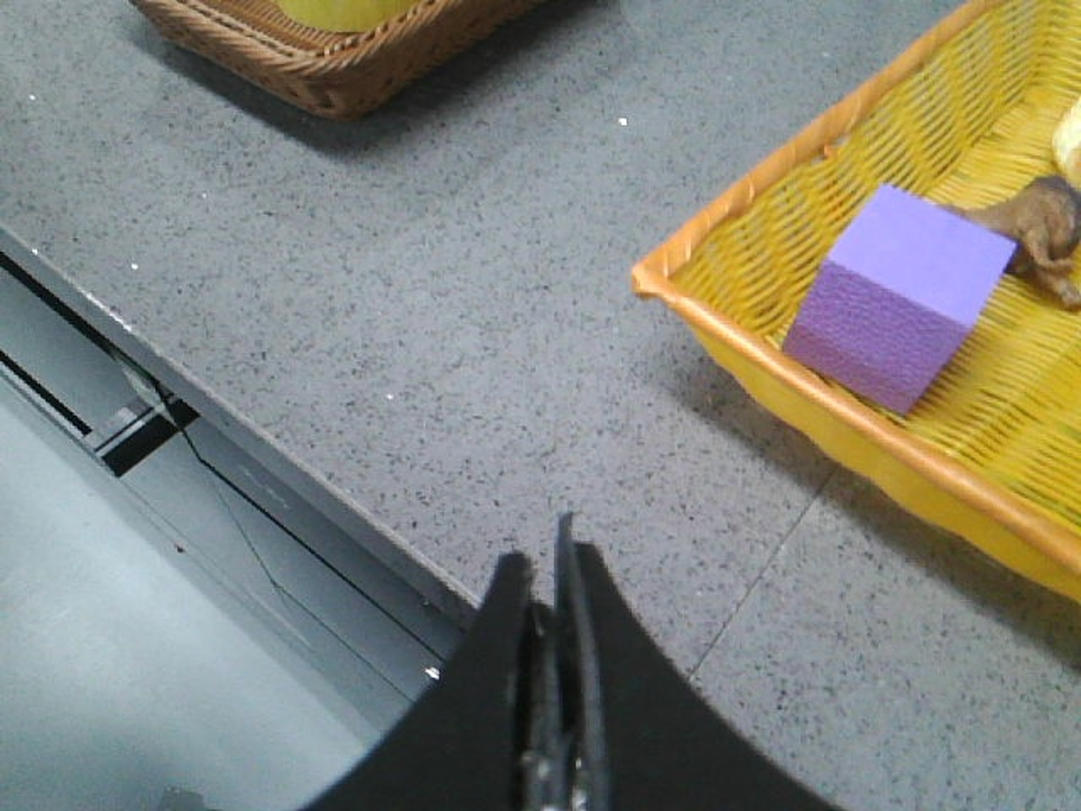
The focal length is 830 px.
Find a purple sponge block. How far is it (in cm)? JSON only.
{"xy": [906, 279], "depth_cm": 32.2}
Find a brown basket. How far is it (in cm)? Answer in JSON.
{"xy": [331, 75], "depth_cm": 43.6}
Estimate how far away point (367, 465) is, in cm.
35.9
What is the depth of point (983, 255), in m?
0.33
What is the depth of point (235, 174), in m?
0.48
